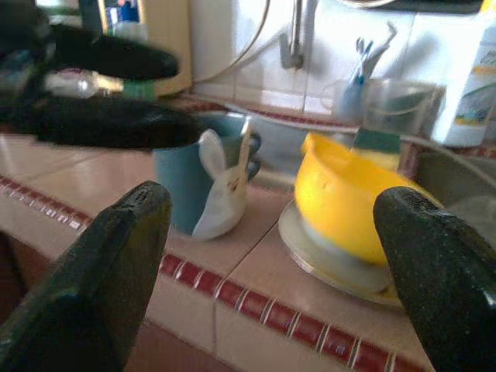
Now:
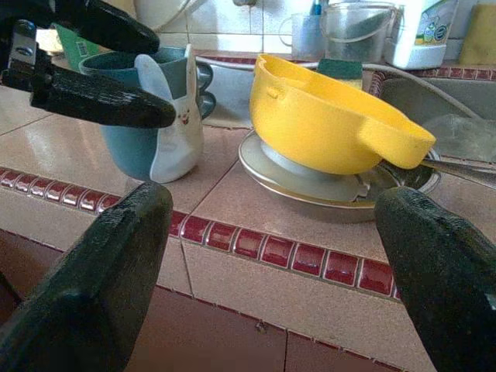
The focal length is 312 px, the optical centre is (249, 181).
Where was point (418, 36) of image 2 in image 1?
[458, 116]
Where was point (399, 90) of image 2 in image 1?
[435, 164]
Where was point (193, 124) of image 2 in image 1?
[240, 190]
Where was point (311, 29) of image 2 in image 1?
[352, 96]
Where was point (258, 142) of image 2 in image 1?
[298, 214]
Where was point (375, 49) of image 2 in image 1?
[414, 123]
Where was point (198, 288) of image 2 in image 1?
[221, 351]
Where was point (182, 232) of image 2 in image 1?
[217, 295]
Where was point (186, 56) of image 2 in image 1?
[243, 132]
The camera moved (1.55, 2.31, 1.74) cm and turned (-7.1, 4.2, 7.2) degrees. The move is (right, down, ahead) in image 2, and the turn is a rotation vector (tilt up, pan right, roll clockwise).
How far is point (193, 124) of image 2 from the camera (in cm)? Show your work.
In image 1: (240, 190)
Lens distortion: small
Corrected for the turn = (240, 190) rotated by (7.1, -4.2, -7.2) degrees = (216, 154)
Shift in y = 154 - 124 = 30 px
Pixels from centre = 154 - 181 = -27 px
Depth = (focal length × move down - pixels from centre × move ahead) / shift = (312 × 2.31 - (-27) × 1.74) / 30 = (720.72 - (-46.98)) / 30 = 767.7 / 30 = 25.6 cm
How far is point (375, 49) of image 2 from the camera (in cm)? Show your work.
In image 1: (414, 123)
Lens distortion: small
Corrected for the turn = (414, 123) rotated by (7.1, -4.2, -7.2) degrees = (380, 66)
Shift in y = 66 - 49 = 17 px
Pixels from centre = 66 - 181 = -115 px
Depth = (focal length × move down - pixels from centre × move ahead) / shift = (312 × 2.31 - (-115) × 1.74) / 17 = (720.72 - (-200.1)) / 17 = 920.82 / 17 = 54.2 cm
